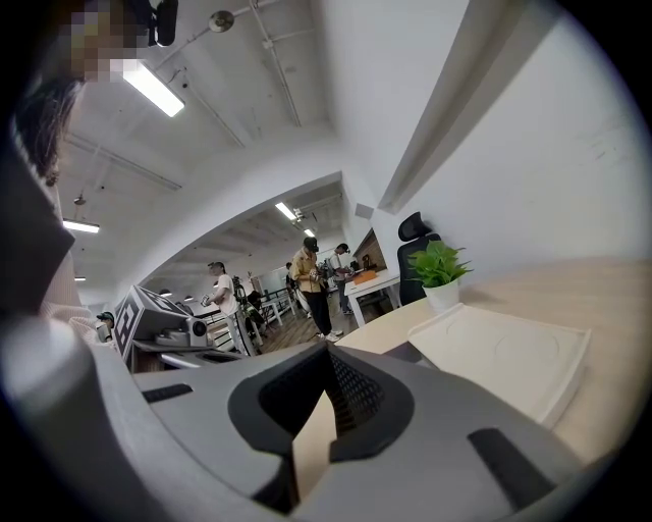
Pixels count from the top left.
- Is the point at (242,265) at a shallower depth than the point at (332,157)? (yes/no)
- No.
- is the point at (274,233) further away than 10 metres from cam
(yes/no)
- No.
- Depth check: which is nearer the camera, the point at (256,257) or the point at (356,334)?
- The point at (356,334).
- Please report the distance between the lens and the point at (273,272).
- Approx. 5.08 metres.
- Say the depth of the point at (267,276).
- Approx. 5.10 metres.
